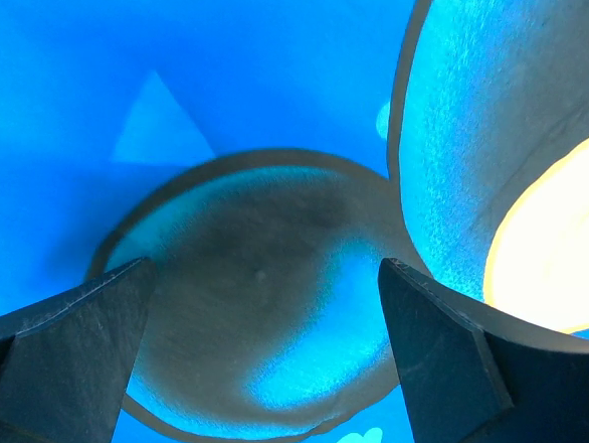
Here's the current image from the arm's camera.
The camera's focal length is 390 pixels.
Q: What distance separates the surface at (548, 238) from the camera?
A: Maybe 19.3 centimeters.
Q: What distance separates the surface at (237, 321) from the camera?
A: Maybe 16.2 centimeters.
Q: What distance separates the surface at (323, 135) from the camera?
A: Maybe 14.1 centimeters.
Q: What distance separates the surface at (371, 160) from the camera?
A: Maybe 15.0 centimeters.
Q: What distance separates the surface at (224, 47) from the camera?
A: Maybe 12.1 centimeters.
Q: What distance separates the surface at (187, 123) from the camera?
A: Maybe 12.7 centimeters.
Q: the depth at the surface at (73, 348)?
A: It's 9.1 centimeters away.
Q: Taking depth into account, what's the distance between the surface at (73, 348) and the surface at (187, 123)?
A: Best guess: 7.4 centimeters.
